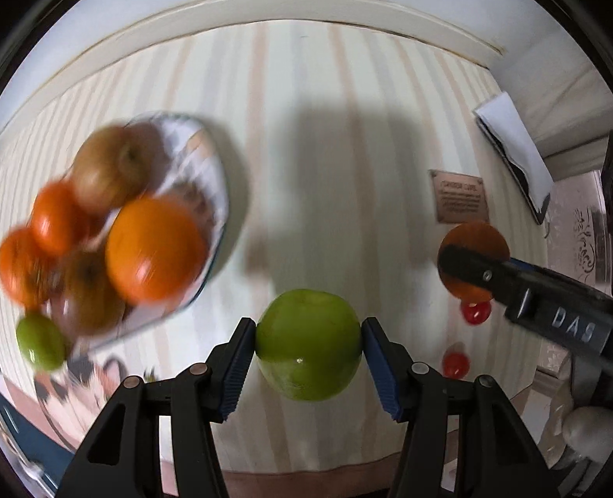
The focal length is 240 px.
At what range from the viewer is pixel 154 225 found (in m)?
0.106

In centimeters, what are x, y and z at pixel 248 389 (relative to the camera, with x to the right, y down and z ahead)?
(-4.5, 10.6, 15.6)

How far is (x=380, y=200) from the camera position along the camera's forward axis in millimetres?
174

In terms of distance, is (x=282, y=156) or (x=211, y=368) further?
(x=282, y=156)

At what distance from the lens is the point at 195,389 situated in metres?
0.059

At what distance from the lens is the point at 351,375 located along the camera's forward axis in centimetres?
10.0

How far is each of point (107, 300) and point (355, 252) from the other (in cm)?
17.3

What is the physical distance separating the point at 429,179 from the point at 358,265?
0.100m

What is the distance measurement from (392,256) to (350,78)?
0.170 m

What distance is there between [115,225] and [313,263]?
0.427 feet

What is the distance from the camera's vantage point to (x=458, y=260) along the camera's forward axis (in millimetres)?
114

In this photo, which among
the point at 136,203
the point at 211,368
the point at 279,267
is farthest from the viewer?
the point at 279,267

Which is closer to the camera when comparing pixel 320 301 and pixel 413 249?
pixel 320 301

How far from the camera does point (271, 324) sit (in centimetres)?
10.2

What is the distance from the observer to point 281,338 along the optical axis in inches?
3.78

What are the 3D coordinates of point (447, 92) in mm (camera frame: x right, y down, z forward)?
(160, -181, 193)

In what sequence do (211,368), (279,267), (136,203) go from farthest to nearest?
(279,267) → (136,203) → (211,368)

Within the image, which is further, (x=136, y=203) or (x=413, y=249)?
(x=413, y=249)

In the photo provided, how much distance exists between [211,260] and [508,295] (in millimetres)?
164

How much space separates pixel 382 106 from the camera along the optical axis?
0.181 m

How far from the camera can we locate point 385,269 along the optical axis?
171 mm

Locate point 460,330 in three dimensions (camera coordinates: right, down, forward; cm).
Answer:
(14.0, 7.2, 17.4)

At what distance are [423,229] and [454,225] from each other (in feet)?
0.115
